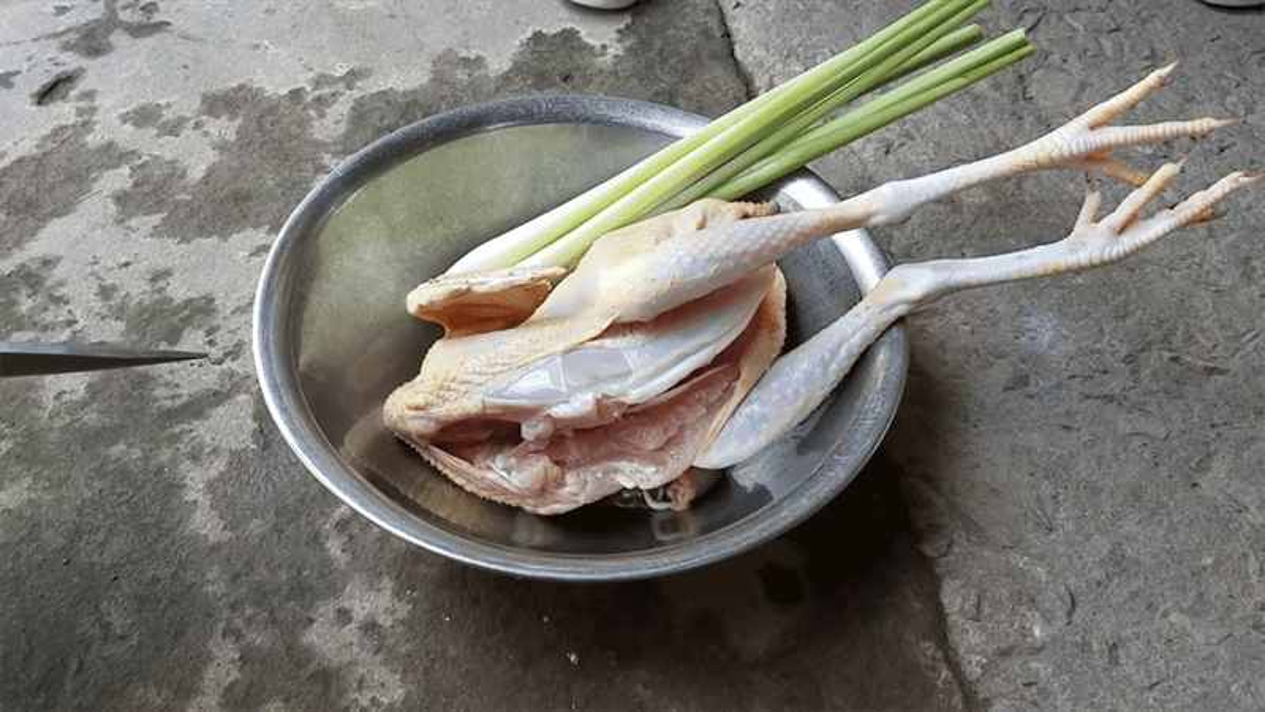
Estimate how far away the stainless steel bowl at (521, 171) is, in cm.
49.0
